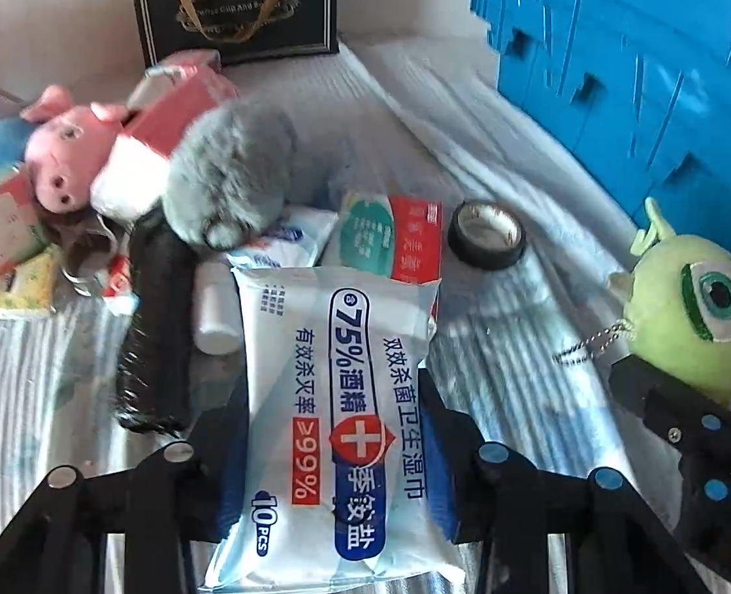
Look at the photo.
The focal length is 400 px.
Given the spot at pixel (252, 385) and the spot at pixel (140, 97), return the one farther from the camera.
the spot at pixel (140, 97)

